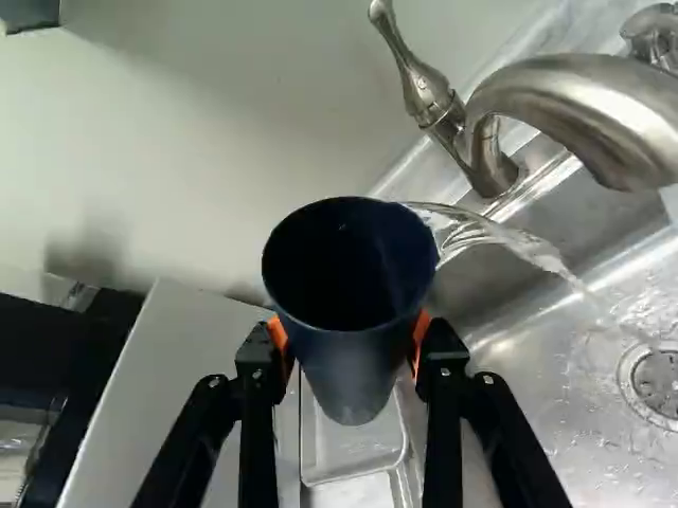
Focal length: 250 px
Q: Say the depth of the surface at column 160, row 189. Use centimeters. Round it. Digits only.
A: 41
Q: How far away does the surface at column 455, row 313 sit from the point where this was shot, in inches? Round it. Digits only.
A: 19
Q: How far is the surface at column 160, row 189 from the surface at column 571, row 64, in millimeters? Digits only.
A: 503
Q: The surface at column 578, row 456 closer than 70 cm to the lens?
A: Yes.
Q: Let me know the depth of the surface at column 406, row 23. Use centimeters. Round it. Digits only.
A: 30
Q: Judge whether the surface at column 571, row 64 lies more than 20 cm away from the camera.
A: No.
